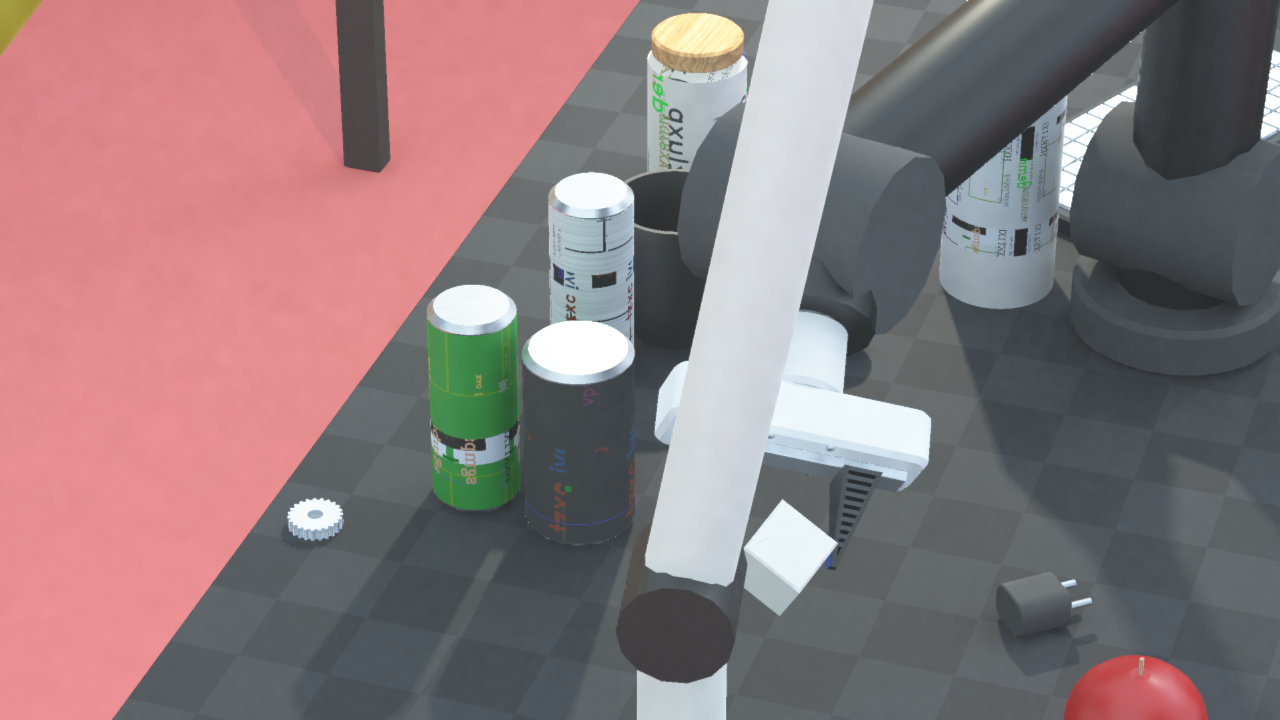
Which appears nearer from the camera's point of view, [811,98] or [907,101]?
[811,98]

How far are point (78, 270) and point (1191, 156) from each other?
2.209m

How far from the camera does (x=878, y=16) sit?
8.788 feet

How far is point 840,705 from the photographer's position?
1.981 meters

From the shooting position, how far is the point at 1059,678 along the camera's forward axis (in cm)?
200.1

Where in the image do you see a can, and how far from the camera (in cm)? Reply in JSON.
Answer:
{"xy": [579, 432], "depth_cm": 205.8}

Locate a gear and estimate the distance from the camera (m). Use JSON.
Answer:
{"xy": [315, 519], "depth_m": 2.117}

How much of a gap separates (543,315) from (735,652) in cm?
37.9

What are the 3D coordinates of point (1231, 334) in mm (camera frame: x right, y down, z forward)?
(376, -16, 2245)

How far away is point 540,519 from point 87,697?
1.496 m

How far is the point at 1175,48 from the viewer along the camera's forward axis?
85.85 inches

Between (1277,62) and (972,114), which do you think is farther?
(1277,62)

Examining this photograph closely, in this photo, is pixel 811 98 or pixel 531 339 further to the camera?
pixel 531 339

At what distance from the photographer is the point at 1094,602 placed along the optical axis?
81.14 inches

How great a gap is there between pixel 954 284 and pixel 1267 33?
28.2cm

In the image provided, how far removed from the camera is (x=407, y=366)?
7.453ft

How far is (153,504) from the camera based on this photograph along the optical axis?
3774 mm

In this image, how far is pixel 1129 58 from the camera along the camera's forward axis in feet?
8.603

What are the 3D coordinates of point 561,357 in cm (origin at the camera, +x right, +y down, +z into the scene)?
(-4.6, -0.1, 205.6)
